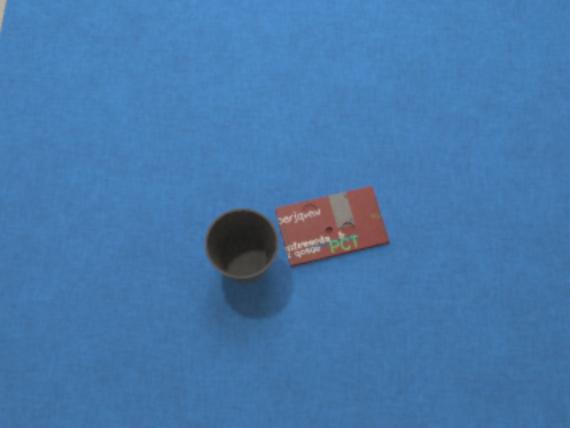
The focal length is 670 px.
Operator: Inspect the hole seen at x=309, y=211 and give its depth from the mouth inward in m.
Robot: 0.003
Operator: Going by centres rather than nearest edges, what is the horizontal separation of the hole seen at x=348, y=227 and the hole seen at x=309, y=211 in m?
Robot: 0.056
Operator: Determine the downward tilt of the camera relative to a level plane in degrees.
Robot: 69
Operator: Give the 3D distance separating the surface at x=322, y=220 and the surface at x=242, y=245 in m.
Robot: 0.110
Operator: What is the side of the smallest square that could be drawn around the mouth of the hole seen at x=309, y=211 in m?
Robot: 0.020
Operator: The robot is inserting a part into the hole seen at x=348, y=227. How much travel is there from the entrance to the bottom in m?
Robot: 0.005
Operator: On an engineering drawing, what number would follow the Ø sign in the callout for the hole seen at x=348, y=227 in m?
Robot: 0.017
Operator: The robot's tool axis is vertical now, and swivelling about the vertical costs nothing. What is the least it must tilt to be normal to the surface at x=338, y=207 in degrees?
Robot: 0
